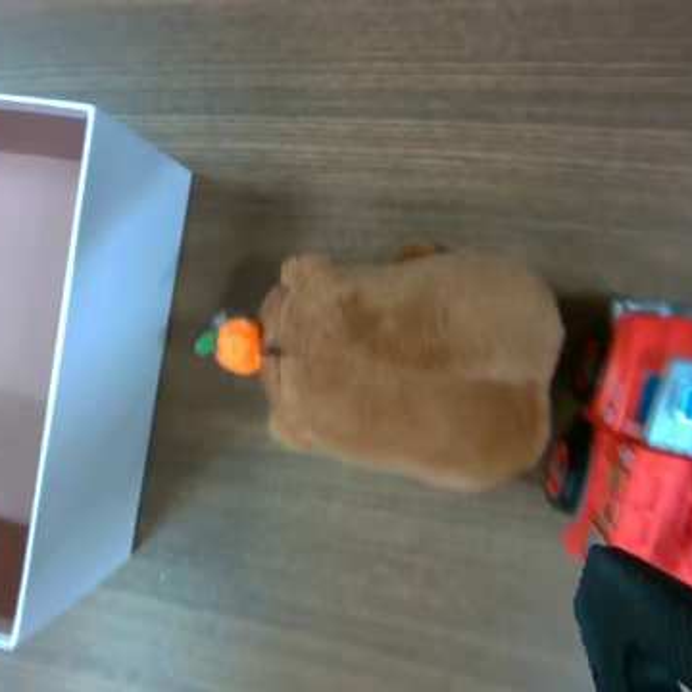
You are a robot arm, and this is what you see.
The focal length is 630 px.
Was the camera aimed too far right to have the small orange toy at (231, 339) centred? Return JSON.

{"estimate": "yes"}

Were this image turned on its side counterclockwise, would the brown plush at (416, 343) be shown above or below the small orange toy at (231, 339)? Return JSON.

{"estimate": "above"}

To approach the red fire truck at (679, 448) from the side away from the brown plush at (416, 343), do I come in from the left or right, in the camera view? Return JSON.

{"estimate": "right"}

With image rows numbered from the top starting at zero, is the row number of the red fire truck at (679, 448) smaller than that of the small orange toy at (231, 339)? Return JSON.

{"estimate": "no"}

